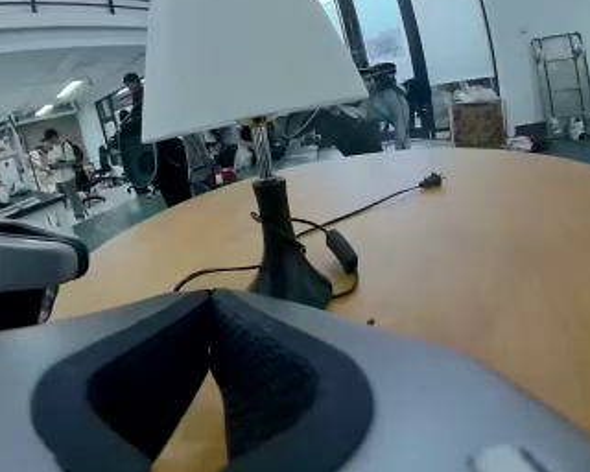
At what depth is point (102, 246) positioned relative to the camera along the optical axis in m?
0.491

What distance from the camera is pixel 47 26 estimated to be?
1.768 m

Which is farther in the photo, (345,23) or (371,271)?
(345,23)

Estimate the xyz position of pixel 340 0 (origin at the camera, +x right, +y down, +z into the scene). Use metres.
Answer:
(0.797, -2.985, 2.909)

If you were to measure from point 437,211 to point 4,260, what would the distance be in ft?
1.606

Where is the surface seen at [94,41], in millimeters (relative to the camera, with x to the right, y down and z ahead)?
(-2547, -2468, 2387)

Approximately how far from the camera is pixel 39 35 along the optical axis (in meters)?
1.776

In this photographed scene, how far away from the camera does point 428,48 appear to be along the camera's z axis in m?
2.934

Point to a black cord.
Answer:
[375,203]

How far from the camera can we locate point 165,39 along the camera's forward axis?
0.156 meters

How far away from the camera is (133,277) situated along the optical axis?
0.382m

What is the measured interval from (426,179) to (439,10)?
3641 millimetres

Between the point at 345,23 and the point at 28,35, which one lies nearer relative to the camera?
the point at 28,35

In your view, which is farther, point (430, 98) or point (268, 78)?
point (430, 98)

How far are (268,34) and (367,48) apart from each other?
3899mm

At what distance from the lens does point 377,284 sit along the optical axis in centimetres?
31.7

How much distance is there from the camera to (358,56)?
128.64 inches

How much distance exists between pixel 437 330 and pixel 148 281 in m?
0.350
